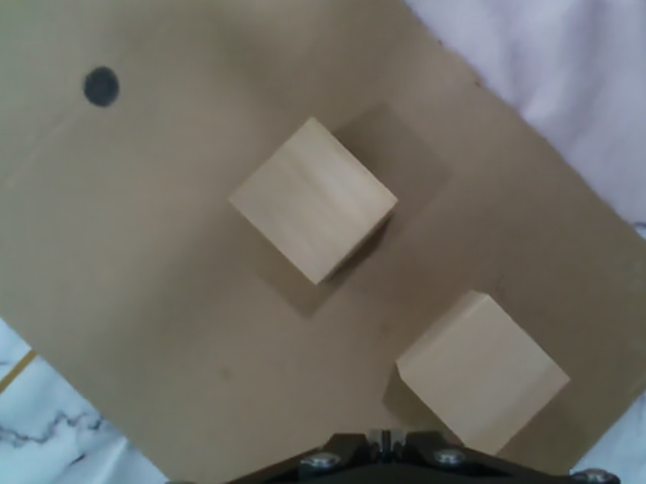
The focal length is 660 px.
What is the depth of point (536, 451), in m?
0.39
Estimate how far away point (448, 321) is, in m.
0.35
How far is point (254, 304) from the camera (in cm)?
38.2
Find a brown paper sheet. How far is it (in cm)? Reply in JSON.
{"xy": [229, 358], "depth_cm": 38.1}
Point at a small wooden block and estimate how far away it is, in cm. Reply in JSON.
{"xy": [314, 200], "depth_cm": 32.5}
